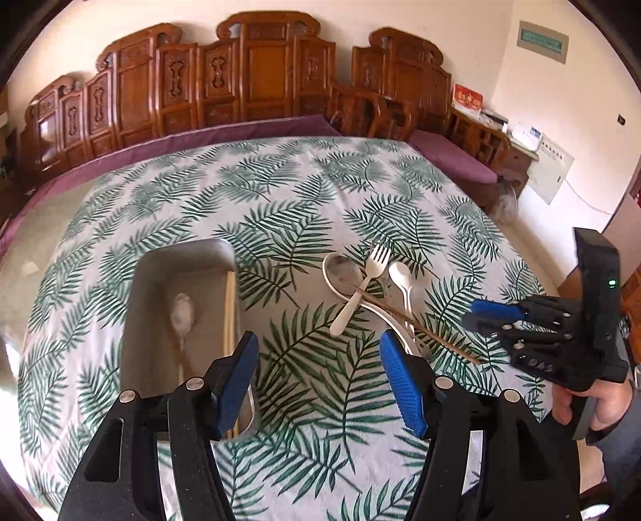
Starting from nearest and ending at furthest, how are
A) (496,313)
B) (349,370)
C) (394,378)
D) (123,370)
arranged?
(394,378) → (123,370) → (496,313) → (349,370)

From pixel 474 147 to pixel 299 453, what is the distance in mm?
1564

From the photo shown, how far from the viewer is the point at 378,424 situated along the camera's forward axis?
0.658 ft

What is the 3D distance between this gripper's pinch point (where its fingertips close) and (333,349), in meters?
0.128

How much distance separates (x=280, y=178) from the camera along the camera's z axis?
1.482 ft

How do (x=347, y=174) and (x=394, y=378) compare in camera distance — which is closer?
(x=394, y=378)

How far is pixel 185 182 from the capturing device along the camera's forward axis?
1.403 feet

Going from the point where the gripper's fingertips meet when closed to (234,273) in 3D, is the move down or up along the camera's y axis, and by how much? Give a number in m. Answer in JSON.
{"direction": "up", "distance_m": 0.034}

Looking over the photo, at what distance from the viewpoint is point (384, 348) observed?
0.374ft

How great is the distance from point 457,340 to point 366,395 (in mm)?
139

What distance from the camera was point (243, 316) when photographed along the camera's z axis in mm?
262

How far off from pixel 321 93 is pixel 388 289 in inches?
47.30

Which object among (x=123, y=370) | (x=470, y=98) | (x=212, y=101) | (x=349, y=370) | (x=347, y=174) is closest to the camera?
(x=123, y=370)

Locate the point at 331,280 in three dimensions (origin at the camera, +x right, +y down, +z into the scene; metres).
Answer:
(0.013, 0.009, 0.278)

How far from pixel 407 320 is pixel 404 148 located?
61.4 cm

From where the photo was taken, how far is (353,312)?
0.849 feet

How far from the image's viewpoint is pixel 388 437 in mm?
192

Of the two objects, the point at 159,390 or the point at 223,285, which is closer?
the point at 159,390

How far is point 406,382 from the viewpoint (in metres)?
0.086

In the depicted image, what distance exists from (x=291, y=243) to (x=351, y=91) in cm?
88.6

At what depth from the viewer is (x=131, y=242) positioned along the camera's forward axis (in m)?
0.312

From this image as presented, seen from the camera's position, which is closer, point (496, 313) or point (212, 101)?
point (496, 313)

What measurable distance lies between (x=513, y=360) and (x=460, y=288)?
0.646 ft

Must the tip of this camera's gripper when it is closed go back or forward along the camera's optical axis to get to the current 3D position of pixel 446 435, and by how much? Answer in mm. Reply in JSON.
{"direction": "back", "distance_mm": 77}

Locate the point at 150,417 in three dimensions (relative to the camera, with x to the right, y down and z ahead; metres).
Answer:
(-0.059, 0.050, 0.060)

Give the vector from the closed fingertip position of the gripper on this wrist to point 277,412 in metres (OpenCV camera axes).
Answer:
(-0.039, 0.095, 0.070)

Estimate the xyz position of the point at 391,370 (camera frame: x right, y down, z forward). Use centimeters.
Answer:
(3.3, 4.5, 10.4)
